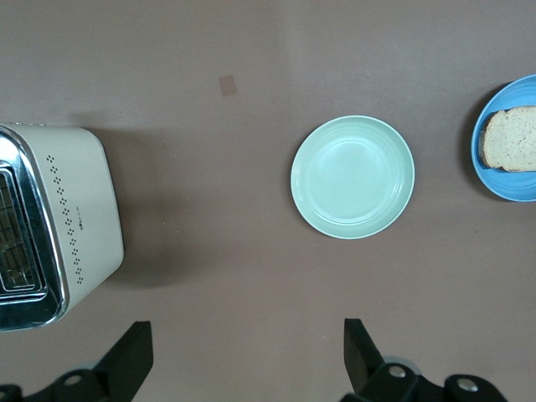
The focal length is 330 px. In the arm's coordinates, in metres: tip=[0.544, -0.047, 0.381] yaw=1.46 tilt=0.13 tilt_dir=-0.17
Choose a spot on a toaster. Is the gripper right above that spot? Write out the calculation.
Toaster: at (60, 228)
Where the gripper would land: (266, 191)
Gap right in the image ≈ -0.245 m
Gap up in the image ≈ -0.010 m
Image right, in the arm's axes = (cos(yaw), sin(yaw)) = (cos(1.46), sin(1.46)) = (0.111, 0.994)
Image up, in the arm's axes = (-sin(yaw), cos(yaw)) = (-0.994, 0.111)
Move = gap right · image right + gap up · image up = -0.245 · (0.111, 0.994) + (-0.010) · (-0.994, 0.111) = (-0.017, -0.245) m
Goal = tip + move = (0.544, -0.047) + (-0.017, -0.245) = (0.527, -0.292) m
Distance to move = √((-0.017)² + (-0.245)²) = 0.246 m
Lined up (within 0.02 m)? 0.246 ≥ 0.02, so no
